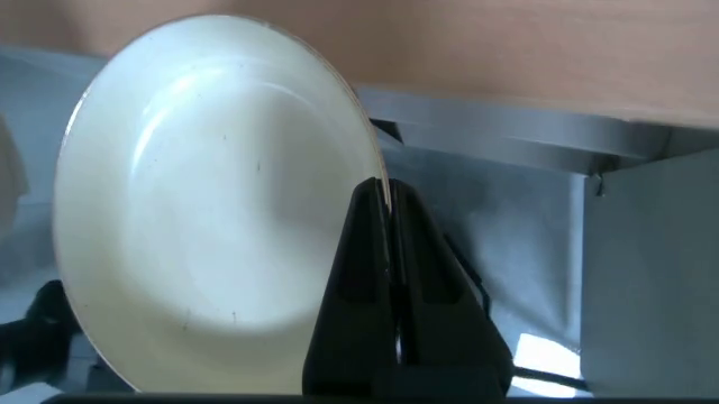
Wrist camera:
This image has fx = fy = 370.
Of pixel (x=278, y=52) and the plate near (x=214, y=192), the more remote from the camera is the plate near (x=214, y=192).
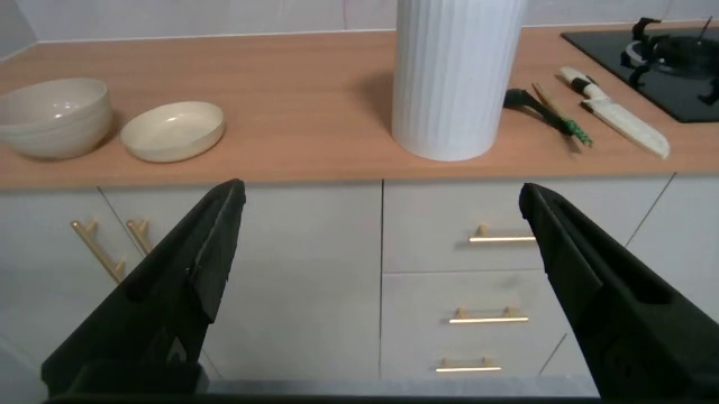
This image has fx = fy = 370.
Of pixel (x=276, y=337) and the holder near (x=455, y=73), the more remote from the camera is pixel (x=276, y=337).
